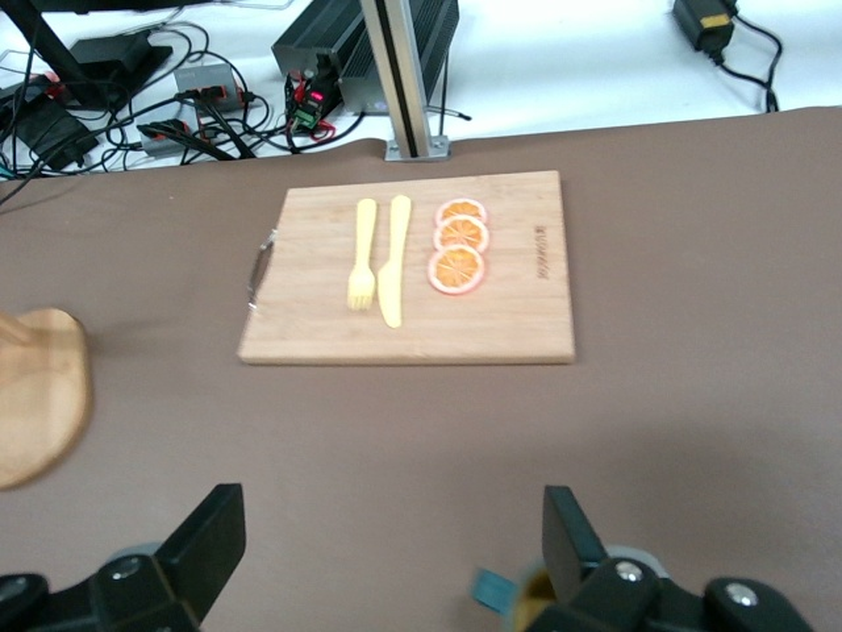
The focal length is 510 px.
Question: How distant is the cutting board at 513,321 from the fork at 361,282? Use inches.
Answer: Roughly 6.4 in.

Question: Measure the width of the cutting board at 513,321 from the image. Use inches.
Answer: Roughly 12.8 in.

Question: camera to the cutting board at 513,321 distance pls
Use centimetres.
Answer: Roughly 48.4 cm.

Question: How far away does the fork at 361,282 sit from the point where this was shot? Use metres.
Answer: Roughly 0.531 m.

